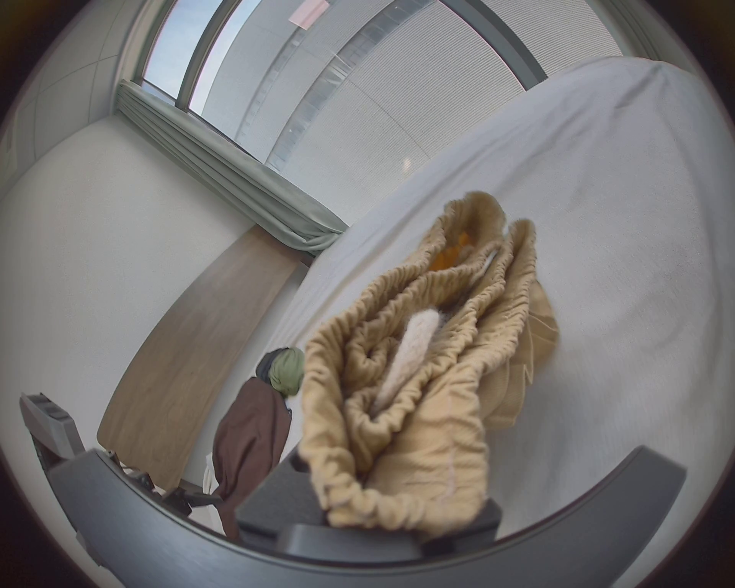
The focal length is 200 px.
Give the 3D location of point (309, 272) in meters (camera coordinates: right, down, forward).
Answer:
(-0.333, -0.130, 1.138)

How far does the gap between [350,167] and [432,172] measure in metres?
0.565

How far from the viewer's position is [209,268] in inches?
33.75

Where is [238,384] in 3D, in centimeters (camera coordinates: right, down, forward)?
(-58.3, 41.1, 76.1)

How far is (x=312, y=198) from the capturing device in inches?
43.47

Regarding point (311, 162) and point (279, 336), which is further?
point (311, 162)

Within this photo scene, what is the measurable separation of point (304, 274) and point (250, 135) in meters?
0.974

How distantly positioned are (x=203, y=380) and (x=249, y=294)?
1.578ft

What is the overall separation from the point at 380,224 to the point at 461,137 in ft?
1.736

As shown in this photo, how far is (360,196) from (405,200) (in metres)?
0.564

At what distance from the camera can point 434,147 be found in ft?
2.688

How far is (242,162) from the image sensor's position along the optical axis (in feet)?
2.931

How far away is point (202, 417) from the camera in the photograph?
1.876 feet

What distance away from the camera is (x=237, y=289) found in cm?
91.9

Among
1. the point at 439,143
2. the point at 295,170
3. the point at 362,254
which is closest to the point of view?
the point at 362,254

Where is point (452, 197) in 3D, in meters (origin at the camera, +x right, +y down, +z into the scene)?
(0.172, -0.194, 0.356)

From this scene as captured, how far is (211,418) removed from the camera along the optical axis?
0.603 metres

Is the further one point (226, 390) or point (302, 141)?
point (302, 141)

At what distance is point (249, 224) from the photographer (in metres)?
1.146

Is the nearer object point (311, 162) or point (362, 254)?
point (362, 254)

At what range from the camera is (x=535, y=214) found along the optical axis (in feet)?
0.549

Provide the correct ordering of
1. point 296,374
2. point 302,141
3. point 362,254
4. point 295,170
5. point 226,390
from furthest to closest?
1. point 295,170
2. point 302,141
3. point 226,390
4. point 362,254
5. point 296,374

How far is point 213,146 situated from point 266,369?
1.293 metres
